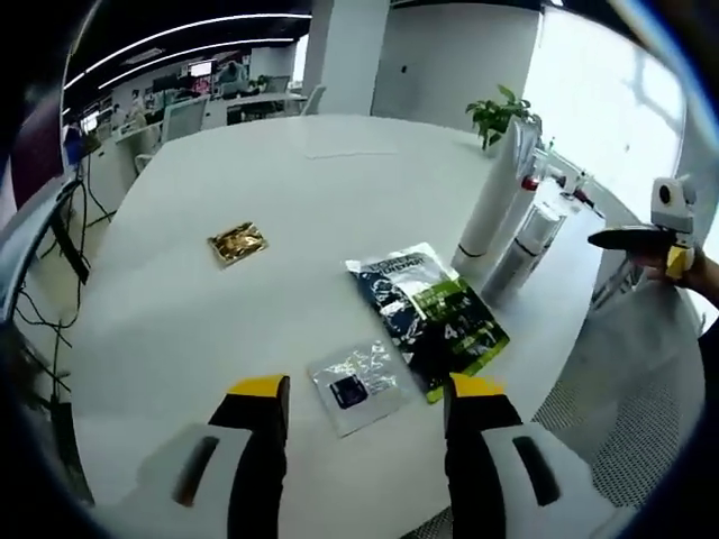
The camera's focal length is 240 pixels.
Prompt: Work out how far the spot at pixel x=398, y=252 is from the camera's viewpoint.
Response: 276 mm

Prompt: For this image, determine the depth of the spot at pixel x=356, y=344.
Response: 190 mm

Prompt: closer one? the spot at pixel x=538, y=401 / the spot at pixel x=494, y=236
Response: the spot at pixel x=538, y=401

